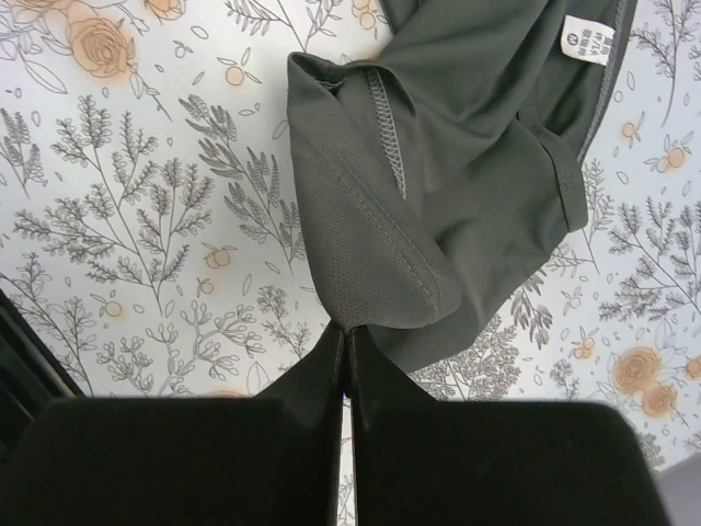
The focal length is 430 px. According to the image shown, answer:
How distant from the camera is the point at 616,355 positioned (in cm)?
31.8

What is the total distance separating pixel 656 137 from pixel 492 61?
0.448ft

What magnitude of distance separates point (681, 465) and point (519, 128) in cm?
33.7

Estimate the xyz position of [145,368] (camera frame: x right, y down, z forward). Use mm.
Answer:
(-126, 62, 262)

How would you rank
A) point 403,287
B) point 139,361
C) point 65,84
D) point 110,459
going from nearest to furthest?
point 110,459 < point 403,287 < point 65,84 < point 139,361

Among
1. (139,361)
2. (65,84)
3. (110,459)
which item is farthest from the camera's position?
(139,361)

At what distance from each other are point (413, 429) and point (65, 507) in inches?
0.96

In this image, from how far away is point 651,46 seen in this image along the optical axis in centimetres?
25.5

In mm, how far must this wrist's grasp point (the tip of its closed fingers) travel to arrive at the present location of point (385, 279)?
20

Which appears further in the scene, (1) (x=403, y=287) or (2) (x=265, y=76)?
(2) (x=265, y=76)

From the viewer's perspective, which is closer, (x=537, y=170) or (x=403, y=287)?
(x=403, y=287)

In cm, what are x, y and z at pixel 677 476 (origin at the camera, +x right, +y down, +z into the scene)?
(28.1, 17.9, 36.6)

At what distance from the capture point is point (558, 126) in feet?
0.824

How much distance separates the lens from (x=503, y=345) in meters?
0.299

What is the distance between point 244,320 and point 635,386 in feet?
0.982

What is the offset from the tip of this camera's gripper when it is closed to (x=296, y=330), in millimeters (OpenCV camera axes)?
(-33, 20, 122)

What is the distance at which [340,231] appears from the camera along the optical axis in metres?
0.158

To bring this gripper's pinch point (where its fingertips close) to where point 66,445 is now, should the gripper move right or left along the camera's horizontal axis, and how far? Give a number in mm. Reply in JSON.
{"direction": "left", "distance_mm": 20}

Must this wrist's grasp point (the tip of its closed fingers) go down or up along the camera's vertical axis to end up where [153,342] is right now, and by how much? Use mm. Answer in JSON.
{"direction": "down", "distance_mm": 26}

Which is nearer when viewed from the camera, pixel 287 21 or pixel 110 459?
pixel 110 459

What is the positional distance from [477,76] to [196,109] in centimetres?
14.7

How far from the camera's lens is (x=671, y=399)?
1.116 feet

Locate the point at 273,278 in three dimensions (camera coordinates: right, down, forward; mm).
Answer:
(-47, 7, 259)

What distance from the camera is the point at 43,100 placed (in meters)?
0.213

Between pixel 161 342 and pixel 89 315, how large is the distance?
43 millimetres

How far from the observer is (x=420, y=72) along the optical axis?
0.725ft

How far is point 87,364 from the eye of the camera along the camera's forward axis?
10.06 inches
